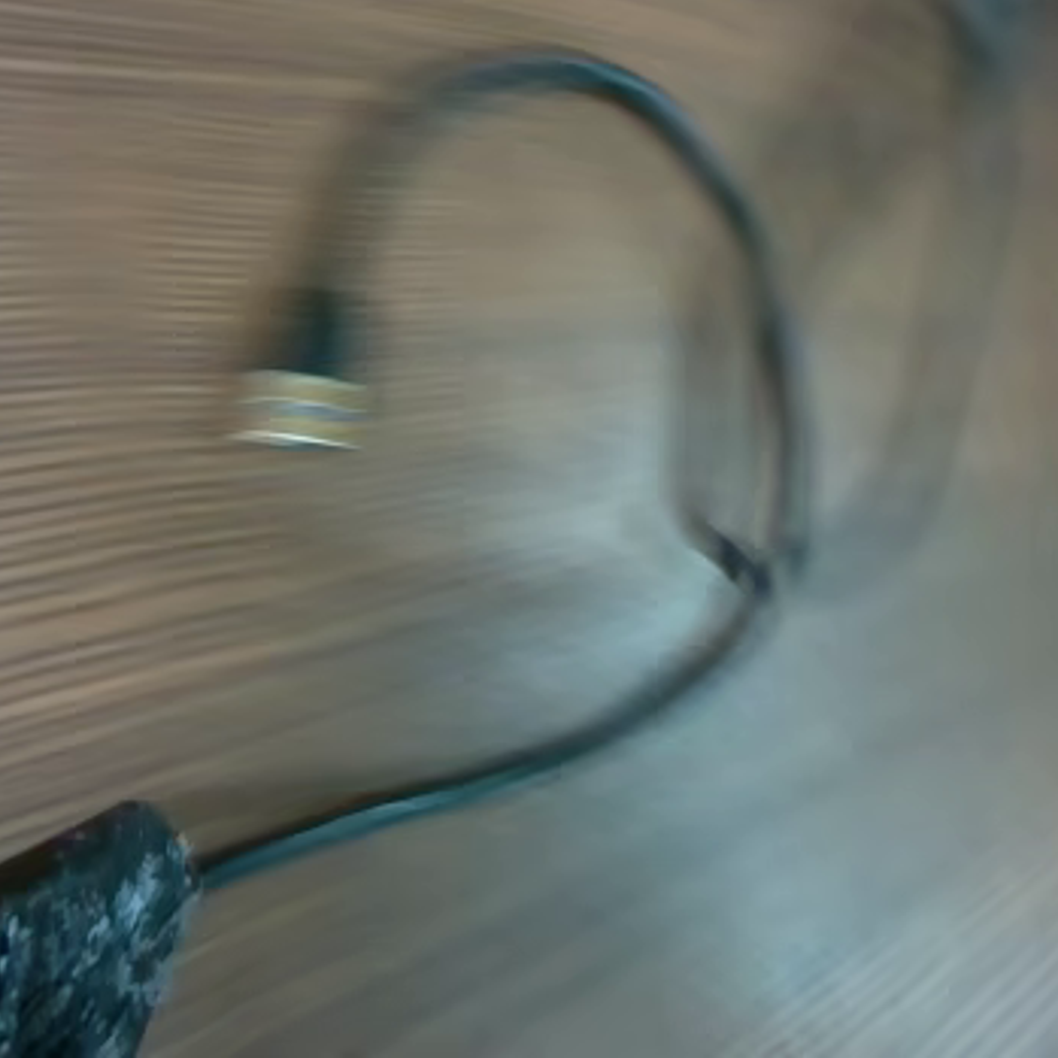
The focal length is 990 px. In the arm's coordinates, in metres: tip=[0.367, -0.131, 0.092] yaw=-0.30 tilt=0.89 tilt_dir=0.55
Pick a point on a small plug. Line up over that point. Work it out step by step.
Small plug: at (304, 404)
Where the gripper would land: (281, 774)
Error right in the image ≈ -0.001 m
Error up in the image ≈ 0.069 m
Image right, in the arm's axes = (cos(yaw), sin(yaw)) = (cos(-0.30), sin(-0.30)) = (0.955, -0.296)
Image up, in the arm's axes = (-sin(yaw), cos(yaw)) = (0.296, 0.955)
Move = error right × image right + error up × image up = -0.001 × (0.955, -0.296) + 0.069 × (0.296, 0.955) = (0.019, 0.066) m
New position = tip + move = (0.367, -0.131) + (0.019, 0.066) = (0.386, -0.065) m
Length of the move = √(0.019² + 0.066²) = 0.069 m
Lined up before moving (within 0.02 m)? 0.069 ≥ 0.02, so no
